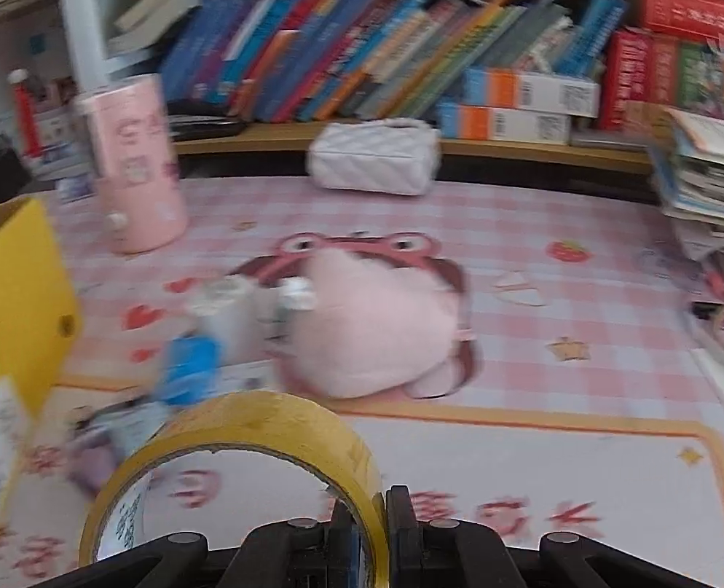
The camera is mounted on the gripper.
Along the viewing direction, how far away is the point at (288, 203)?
564 mm

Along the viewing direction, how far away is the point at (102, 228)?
563 mm

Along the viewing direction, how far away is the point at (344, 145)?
545 mm

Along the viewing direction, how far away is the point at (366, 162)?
536 mm

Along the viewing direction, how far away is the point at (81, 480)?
243 mm

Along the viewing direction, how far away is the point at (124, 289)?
447 mm

